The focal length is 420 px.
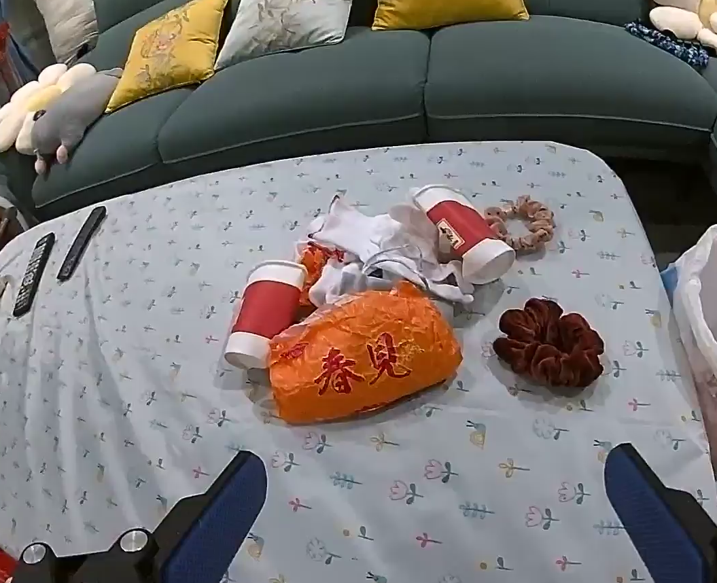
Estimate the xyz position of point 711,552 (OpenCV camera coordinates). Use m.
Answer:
(0.066, 0.050, 0.047)

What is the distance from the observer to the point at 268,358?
13.17 inches

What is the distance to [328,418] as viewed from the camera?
310 mm

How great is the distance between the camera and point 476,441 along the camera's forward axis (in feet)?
0.918

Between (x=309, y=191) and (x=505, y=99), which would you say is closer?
(x=309, y=191)

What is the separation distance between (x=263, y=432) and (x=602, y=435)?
266mm

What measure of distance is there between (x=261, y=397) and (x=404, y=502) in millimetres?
151

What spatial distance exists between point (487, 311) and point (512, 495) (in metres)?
0.158

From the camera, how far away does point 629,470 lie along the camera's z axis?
0.083 m

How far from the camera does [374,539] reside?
0.829ft

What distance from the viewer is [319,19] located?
0.975 m

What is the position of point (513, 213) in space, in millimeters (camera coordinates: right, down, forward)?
(158, -84, 410)

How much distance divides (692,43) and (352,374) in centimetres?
131.5

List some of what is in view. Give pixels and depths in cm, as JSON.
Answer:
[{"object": "dark red scrunchie", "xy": [550, 346], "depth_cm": 28.5}, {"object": "orange bag", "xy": [363, 356], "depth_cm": 29.6}]

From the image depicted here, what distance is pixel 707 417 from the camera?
9.60 inches

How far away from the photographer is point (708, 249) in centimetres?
29.1

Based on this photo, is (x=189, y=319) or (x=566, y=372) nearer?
(x=566, y=372)

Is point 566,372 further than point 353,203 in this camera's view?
No
